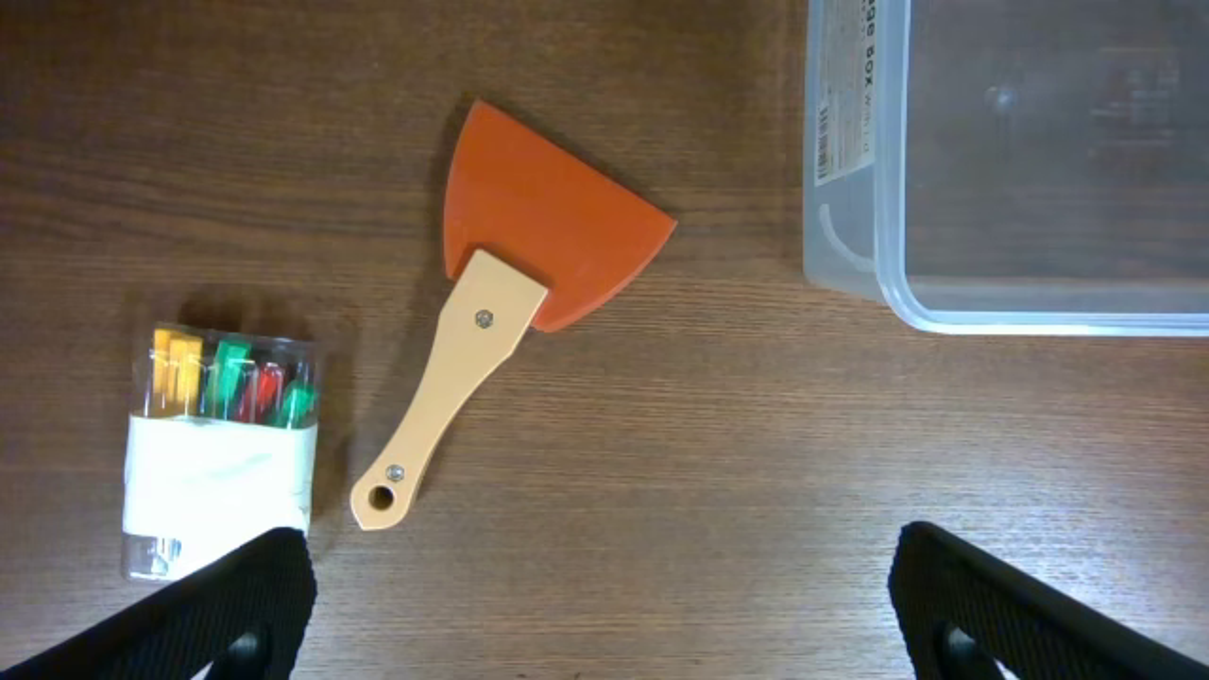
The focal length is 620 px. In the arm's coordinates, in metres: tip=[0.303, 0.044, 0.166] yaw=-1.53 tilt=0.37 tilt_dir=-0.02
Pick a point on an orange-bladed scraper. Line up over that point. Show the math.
Orange-bladed scraper: at (556, 237)
Where the gripper would land: (594, 381)
Offset right in the picture ≈ -0.016 m
Offset up in the picture ≈ 0.062 m
Picture right, in the arm's axes = (cos(yaw), sin(yaw)) = (cos(-1.53), sin(-1.53)) = (0.041, -0.999)
Picture up, in the arm's axes = (-sin(yaw), cos(yaw)) = (0.999, 0.041)
Move = offset right × picture right + offset up × picture up = -0.016 × (0.041, -0.999) + 0.062 × (0.999, 0.041) = (0.061, 0.019) m
Target = tip + move = (0.303, 0.044) + (0.061, 0.019) = (0.364, 0.063) m
Length of the move = √(0.061² + 0.019²) = 0.064 m
Lined up before moving (within 0.02 m)? 0.064 ≥ 0.02, so no
